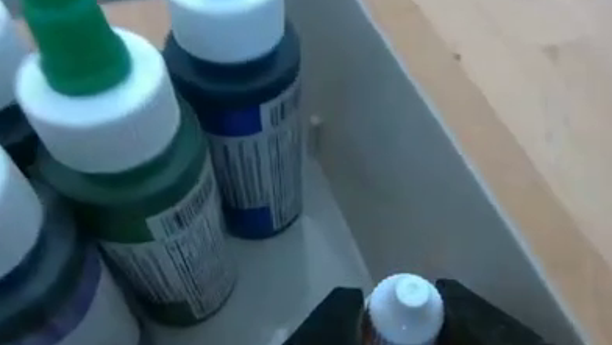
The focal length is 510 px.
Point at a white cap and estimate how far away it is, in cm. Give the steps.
Position in the image: (105, 131)
Endpoints: (33, 126), (171, 84)
Size in the image = √((171 - 33)² + (126 - 84)²) = 144 px
Actual size ≈ 2.5 cm
Depth = focal length · actual size / size in the image = 510 · 2.5 / 144 = 8.9 cm
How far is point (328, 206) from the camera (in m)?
0.195
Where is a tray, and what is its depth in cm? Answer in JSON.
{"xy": [403, 216], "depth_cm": 14.9}
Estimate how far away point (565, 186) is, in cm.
21.3
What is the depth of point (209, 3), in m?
0.110
